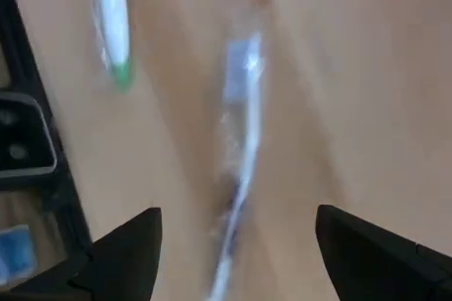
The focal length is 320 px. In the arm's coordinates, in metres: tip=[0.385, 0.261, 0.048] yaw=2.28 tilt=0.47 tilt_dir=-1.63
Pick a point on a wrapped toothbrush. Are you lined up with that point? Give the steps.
Wrapped toothbrush: pixel (234, 181)
Spot straight below the gripper: (274, 201)
Error right in the picture ≈ -0.019 m
Error up in the picture ≈ 0.010 m
Picture right, in the arm's axes = (cos(yaw), sin(yaw)) = (cos(2.28), sin(2.28)) = (-0.651, 0.759)
Picture up, in the arm's axes = (-sin(yaw), cos(yaw)) = (-0.759, -0.651)
Move = error right * picture right + error up * picture up = -0.019 * (-0.651, 0.759) + 0.010 * (-0.759, -0.651) = (0.005, -0.021) m
Goal = tip + move = (0.385, 0.261) + (0.005, -0.021) = (0.390, 0.240) m
Distance to move = sqrt(0.005^2 + (-0.021)^2) = 0.022 m
Lined up (within 0.02 m)? 0.022 >= 0.02, so no
